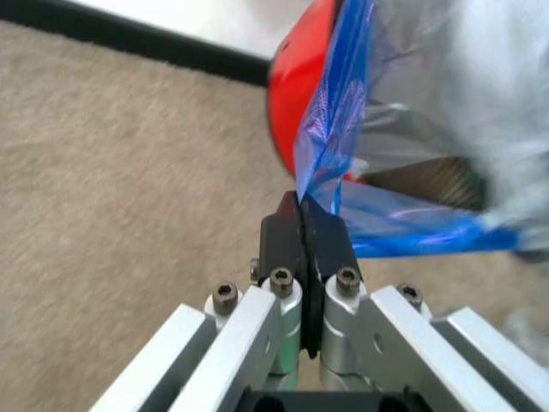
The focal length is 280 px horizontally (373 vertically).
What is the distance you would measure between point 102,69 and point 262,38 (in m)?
0.269

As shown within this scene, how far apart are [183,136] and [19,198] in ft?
0.721

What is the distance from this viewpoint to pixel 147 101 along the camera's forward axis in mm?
459

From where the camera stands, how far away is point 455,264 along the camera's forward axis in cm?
62.5

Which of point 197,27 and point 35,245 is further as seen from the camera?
point 197,27

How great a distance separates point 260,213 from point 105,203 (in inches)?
8.93

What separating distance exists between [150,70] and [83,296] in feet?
0.978

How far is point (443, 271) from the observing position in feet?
1.984

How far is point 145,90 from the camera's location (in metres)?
0.464

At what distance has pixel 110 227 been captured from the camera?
371mm

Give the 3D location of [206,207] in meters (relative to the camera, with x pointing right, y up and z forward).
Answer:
(-0.106, 0.002, 0.436)

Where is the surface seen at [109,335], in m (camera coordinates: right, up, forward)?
(-0.196, -0.113, 0.330)

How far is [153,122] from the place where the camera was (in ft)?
1.480

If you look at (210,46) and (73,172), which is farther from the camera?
(210,46)

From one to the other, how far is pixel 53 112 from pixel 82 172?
0.280 ft

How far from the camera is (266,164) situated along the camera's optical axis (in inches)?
20.15

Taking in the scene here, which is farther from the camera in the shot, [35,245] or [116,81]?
[116,81]

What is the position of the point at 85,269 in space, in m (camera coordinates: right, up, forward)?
(-0.234, -0.057, 0.343)

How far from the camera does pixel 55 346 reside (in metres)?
0.307

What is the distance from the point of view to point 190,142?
0.464 meters

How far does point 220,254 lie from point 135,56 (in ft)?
0.990
